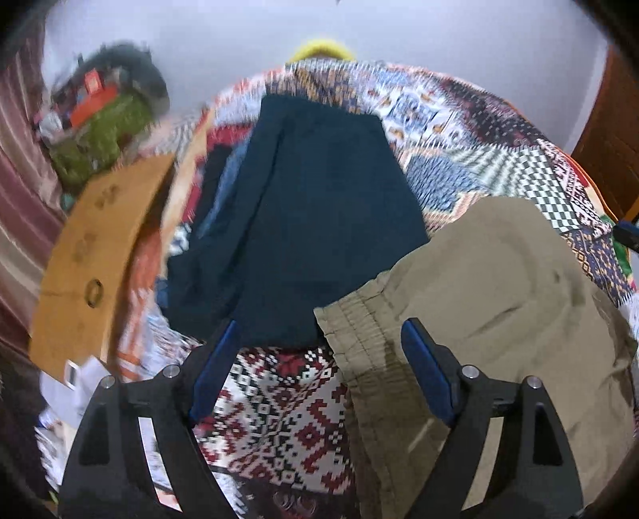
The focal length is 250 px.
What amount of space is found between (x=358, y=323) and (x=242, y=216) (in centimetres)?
14.5

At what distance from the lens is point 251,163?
0.249 metres

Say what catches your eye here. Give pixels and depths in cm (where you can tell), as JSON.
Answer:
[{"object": "folded dark navy garment", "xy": [320, 207], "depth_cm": 23.5}, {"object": "patchwork bedspread", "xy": [288, 403], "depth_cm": 18.1}, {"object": "wooden lap table", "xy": [92, 259]}]

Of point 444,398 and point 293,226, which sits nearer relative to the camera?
point 444,398

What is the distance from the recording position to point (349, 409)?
0.151 m

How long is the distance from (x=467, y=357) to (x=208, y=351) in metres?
0.140

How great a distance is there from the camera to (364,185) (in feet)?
0.828

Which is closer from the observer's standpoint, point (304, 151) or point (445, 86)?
point (304, 151)

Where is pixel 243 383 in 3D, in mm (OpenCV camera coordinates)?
(-75, 122, 207)

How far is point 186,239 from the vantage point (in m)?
0.265

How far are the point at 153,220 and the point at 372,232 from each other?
1.298 feet

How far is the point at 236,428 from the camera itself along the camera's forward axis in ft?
0.559

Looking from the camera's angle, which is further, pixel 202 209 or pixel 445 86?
pixel 445 86

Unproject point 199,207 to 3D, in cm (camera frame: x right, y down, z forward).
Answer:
(-15.0, -6.2, 27.3)

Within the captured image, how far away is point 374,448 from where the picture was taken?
10.3 centimetres

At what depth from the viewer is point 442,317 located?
0.142 metres

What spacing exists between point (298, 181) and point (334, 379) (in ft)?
0.633

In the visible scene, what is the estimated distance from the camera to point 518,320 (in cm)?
12.2
